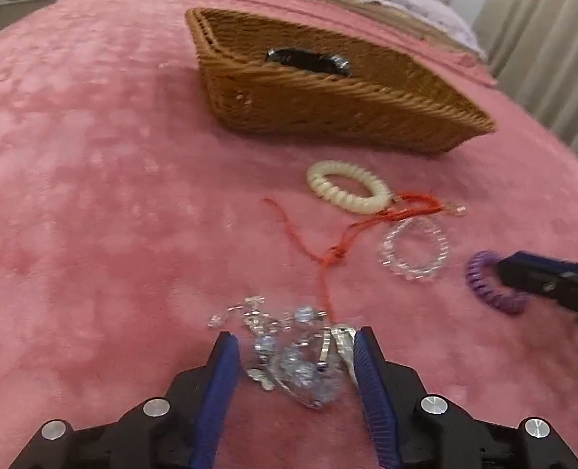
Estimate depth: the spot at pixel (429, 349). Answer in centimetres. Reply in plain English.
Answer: Looking through the camera, the spot at pixel (429, 349) is about 15.2 centimetres away.
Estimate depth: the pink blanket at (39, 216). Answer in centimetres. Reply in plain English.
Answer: Looking through the camera, the pink blanket at (39, 216) is about 13.9 centimetres away.
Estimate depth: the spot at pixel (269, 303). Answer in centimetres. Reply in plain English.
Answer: Looking through the camera, the spot at pixel (269, 303) is about 14.7 centimetres away.
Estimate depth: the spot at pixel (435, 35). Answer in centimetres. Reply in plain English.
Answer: Looking through the camera, the spot at pixel (435, 35) is about 125.0 centimetres away.
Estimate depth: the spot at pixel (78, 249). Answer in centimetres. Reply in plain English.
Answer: Looking through the camera, the spot at pixel (78, 249) is about 13.5 centimetres away.
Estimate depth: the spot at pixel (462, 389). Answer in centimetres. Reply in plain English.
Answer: Looking through the camera, the spot at pixel (462, 389) is about 14.0 centimetres away.
